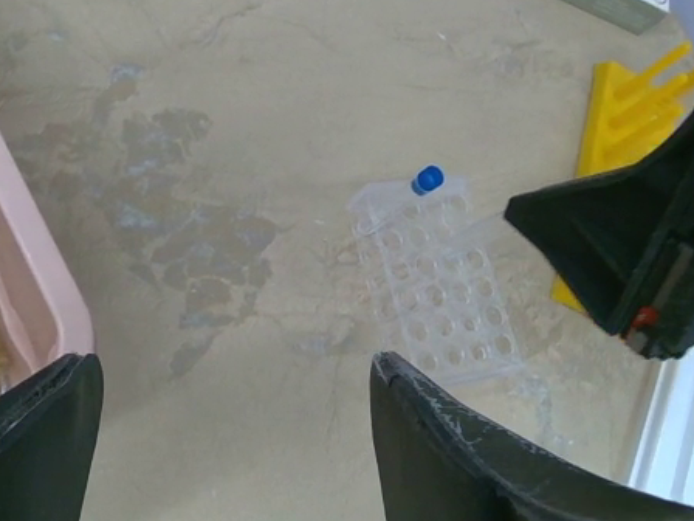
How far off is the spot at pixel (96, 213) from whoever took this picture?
Depth: 37.7 cm.
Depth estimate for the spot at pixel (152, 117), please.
41.2 cm or so.
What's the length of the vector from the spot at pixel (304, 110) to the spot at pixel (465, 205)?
Estimated: 13.5 cm.
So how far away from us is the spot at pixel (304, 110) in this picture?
Estimated at 46.3 cm.
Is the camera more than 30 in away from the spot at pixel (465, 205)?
no
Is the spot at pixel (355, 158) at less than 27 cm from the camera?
no
